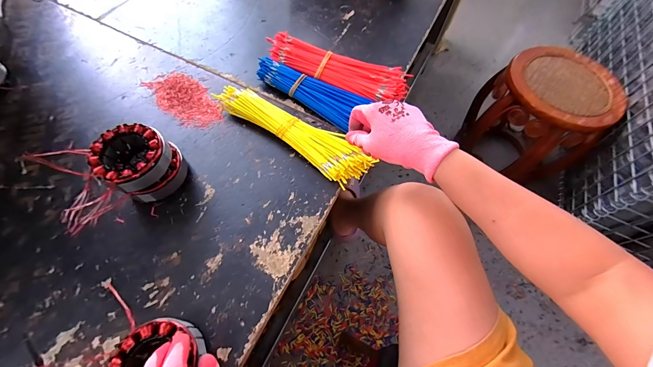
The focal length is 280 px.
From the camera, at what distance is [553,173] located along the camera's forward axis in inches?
39.55

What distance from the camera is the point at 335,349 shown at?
804mm

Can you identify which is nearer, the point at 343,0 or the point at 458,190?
the point at 458,190

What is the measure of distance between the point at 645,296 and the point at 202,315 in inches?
16.19

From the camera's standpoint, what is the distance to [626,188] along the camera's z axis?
0.681 m

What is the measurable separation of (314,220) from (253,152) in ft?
0.484

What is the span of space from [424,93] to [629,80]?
624 millimetres

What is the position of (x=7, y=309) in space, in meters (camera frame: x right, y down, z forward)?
(-0.374, 0.148, 0.332)

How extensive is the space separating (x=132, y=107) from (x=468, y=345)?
2.006 ft

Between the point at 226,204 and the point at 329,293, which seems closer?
the point at 226,204

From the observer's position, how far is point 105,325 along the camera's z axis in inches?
12.93

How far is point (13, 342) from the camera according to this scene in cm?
31.5

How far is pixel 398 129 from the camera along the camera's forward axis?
0.316 meters

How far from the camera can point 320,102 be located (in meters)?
0.472

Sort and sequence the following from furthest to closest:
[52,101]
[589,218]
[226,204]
[589,218] → [52,101] → [226,204]

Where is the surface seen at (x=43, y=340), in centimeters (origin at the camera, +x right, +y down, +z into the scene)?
(-31.6, 17.6, 31.7)

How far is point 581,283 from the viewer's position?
25.6 cm

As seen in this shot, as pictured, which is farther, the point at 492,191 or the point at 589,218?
the point at 589,218

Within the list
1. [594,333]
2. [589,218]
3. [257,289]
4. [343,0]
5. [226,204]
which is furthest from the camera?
[589,218]

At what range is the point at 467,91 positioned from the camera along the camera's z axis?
126.1 centimetres

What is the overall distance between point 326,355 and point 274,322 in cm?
21.5

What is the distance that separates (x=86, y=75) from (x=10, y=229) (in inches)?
11.09

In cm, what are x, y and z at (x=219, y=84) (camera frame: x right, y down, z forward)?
(-18.8, -17.5, 50.0)
